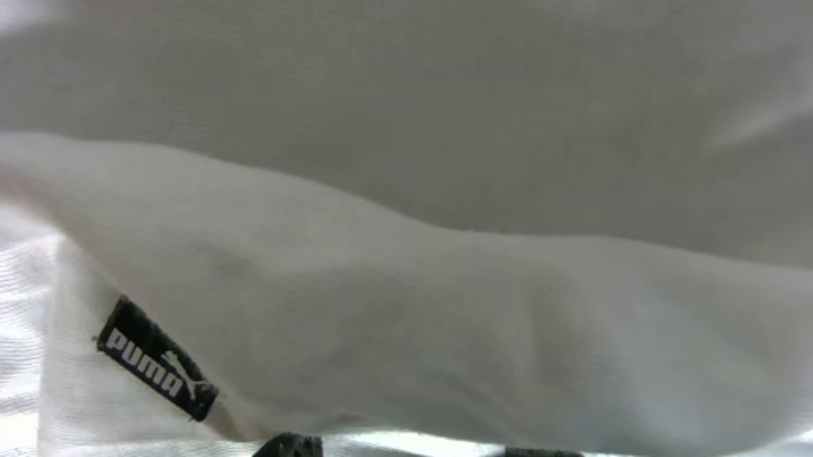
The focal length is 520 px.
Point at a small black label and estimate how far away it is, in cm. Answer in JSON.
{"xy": [135, 343], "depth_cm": 10.1}
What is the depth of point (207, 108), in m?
0.09
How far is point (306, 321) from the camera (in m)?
0.09
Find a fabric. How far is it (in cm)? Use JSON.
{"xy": [567, 250], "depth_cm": 9.1}
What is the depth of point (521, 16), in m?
0.08
